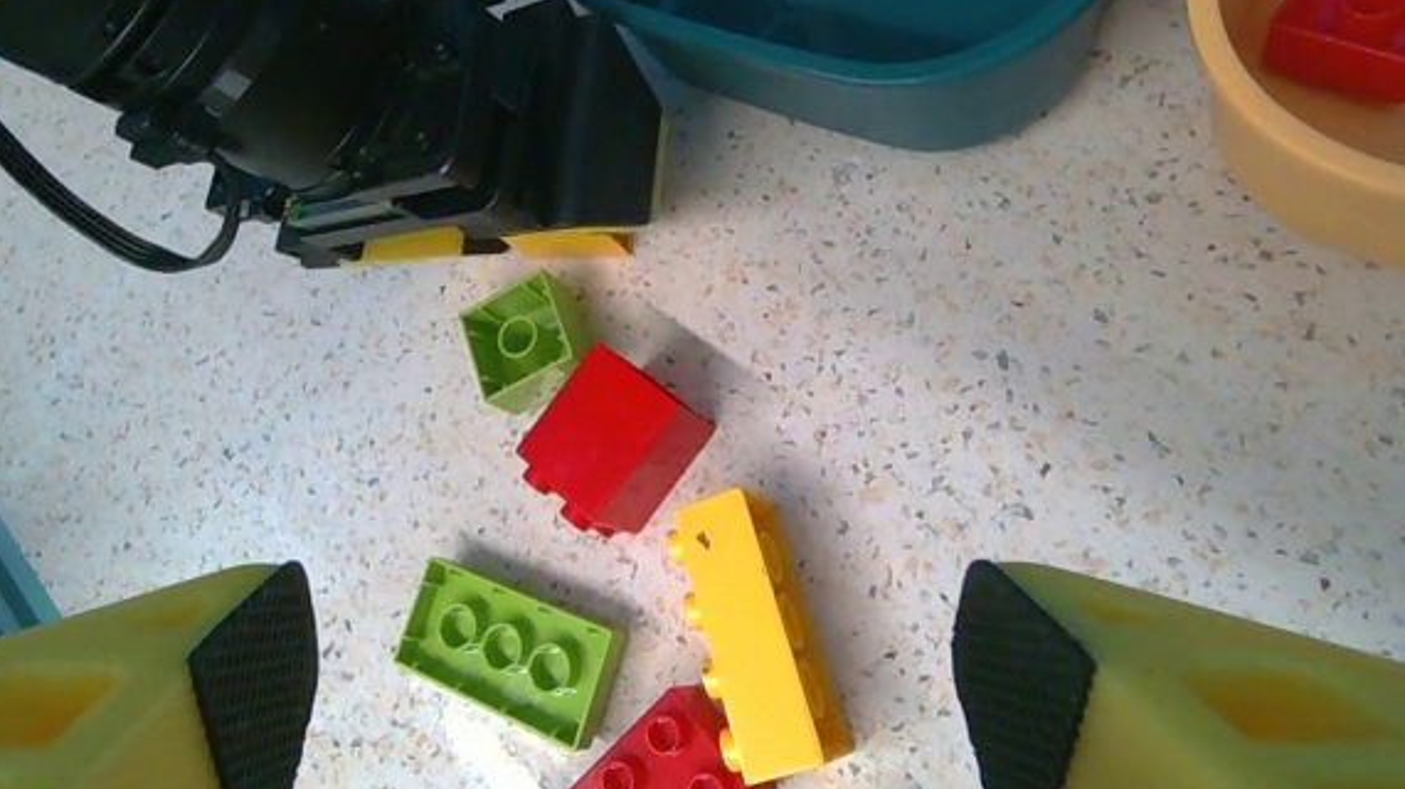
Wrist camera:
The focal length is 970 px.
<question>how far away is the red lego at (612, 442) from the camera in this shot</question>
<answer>approximately 25.6 cm</answer>
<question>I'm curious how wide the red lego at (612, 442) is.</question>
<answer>approximately 4.2 cm</answer>
